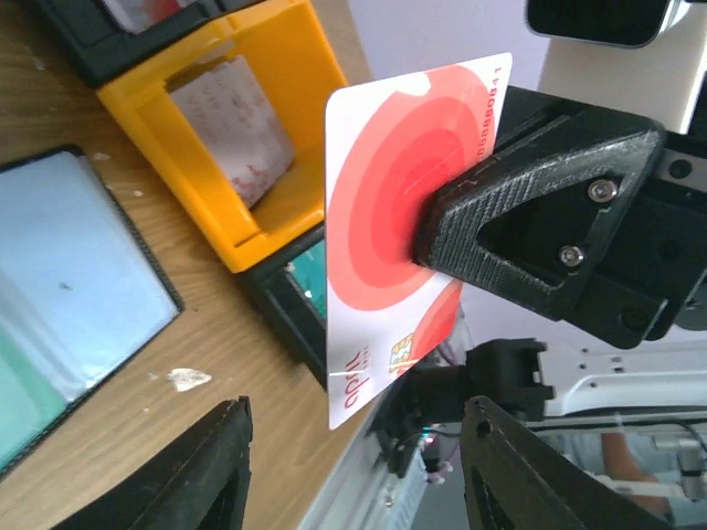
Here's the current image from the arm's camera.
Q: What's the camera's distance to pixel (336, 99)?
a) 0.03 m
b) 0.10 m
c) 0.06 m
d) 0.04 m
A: c)
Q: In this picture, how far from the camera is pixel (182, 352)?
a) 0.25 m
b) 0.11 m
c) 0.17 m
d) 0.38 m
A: a)
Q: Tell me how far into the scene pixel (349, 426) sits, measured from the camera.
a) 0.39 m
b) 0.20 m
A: a)
